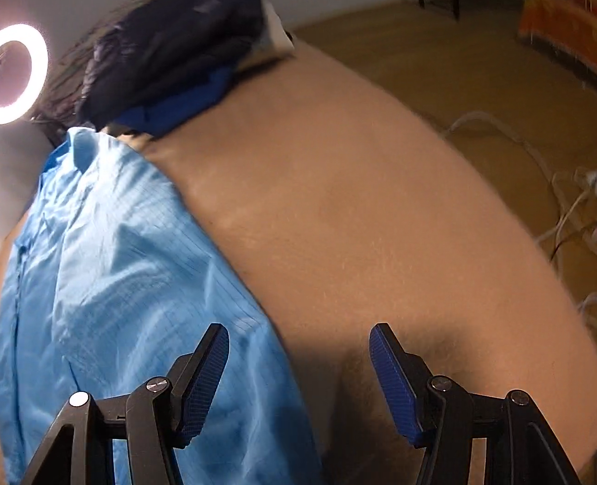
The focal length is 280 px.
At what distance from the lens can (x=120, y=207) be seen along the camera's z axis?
0.256 metres

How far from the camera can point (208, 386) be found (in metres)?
0.085

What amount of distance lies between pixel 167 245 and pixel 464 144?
0.710m

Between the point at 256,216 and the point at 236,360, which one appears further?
the point at 256,216

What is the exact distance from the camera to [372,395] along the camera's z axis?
0.415 feet

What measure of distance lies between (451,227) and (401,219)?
0.033 metres

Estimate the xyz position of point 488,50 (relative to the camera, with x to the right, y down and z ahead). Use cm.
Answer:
(81.9, -84.5, 80.2)

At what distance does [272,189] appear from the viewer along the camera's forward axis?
0.710ft

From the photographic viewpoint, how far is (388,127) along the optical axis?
21.8cm

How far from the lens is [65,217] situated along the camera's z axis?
0.350 meters

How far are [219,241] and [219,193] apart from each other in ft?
0.163

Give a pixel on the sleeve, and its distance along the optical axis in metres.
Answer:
(134,317), 0.187 metres

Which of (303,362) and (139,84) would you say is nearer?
(303,362)

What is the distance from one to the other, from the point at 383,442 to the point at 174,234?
20.1 centimetres

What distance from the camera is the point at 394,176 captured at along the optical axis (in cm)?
19.0

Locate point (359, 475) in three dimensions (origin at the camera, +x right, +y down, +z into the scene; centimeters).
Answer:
(3.2, 11.7, 10.5)

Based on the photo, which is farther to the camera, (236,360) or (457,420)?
(236,360)

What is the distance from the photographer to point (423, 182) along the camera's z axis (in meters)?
0.181
